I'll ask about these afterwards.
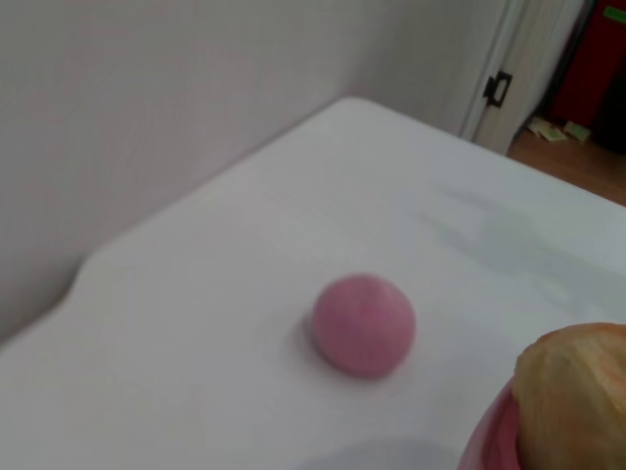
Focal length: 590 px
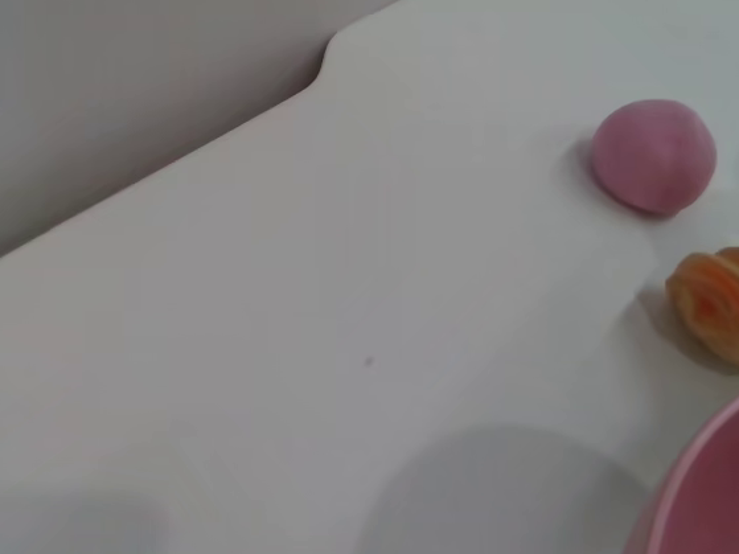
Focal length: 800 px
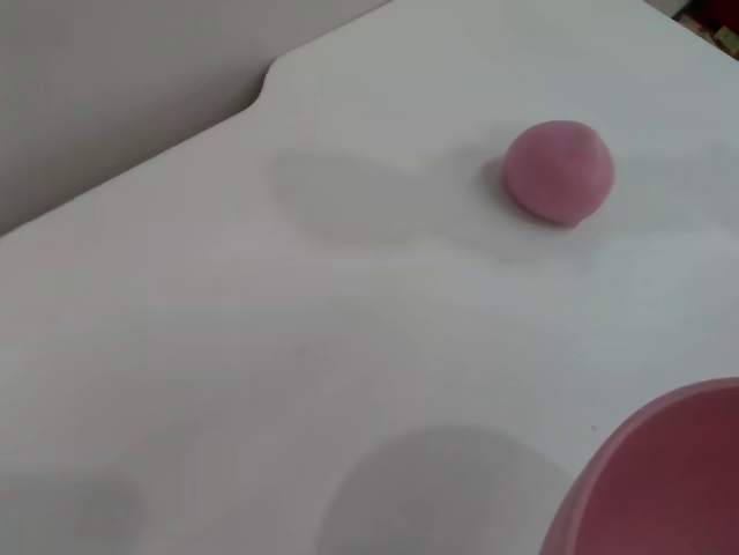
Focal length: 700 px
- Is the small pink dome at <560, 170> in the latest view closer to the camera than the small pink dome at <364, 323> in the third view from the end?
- no
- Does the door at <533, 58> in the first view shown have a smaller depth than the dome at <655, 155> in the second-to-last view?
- no
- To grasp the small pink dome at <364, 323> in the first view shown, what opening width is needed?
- 65 mm
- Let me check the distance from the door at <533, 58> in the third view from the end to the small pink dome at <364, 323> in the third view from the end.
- 1935 mm
